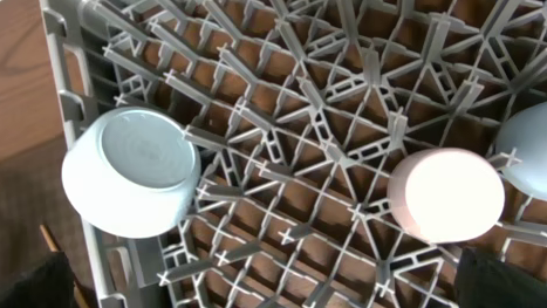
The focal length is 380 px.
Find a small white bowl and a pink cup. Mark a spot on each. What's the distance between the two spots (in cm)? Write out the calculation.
Small white bowl: at (131, 164), depth ≈ 29.8 cm
Pink cup: at (446, 191), depth ≈ 24.0 cm
Gap across the image ≈ 22.0 cm
Depth gap = 29.8 - 24.0 = 5.8 cm
Distance = √(gap across the image² + depth gap²) = √(22.0² + 5.8²) = 22.8 cm
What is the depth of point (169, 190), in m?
0.31
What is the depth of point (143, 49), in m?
0.45
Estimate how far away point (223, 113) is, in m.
0.40
